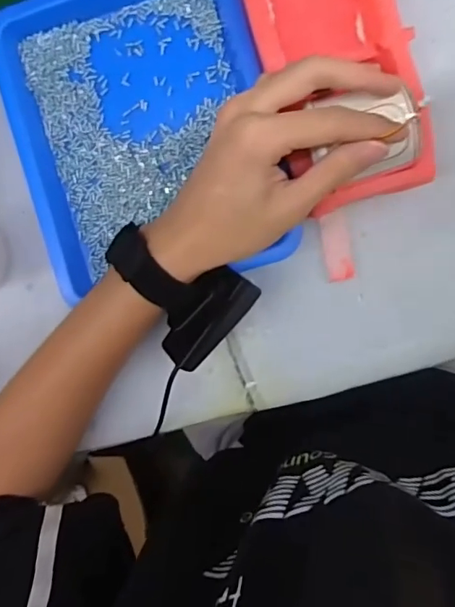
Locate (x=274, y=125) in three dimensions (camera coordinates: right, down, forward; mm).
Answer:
(23, -88, 248)

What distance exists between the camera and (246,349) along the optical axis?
0.38 m

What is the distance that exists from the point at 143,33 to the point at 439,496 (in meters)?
0.37

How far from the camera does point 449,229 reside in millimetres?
366

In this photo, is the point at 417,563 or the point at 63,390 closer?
the point at 417,563

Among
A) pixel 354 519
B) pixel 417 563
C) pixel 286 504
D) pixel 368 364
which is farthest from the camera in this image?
pixel 368 364

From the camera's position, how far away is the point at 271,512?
33.8 cm

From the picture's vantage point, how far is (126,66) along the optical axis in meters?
0.36

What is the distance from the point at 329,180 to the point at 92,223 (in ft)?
0.59

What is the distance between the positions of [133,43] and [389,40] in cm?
17.4

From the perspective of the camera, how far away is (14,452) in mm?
317

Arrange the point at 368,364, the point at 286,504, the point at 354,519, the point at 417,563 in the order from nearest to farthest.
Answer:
the point at 417,563, the point at 354,519, the point at 286,504, the point at 368,364

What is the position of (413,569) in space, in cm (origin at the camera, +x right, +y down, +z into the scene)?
(9.3, 13.3, 26.9)

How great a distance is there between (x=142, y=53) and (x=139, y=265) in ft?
0.55

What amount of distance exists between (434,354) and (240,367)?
138 mm

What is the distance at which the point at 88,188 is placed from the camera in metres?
0.37

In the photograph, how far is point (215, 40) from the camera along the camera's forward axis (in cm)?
35.1

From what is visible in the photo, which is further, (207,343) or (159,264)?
(207,343)

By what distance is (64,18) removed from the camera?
350 mm

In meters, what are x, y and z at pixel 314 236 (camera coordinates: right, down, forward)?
(0.062, -0.049, 0.368)

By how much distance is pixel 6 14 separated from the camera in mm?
336

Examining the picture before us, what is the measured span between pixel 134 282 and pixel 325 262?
146 mm

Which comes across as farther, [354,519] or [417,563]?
[354,519]
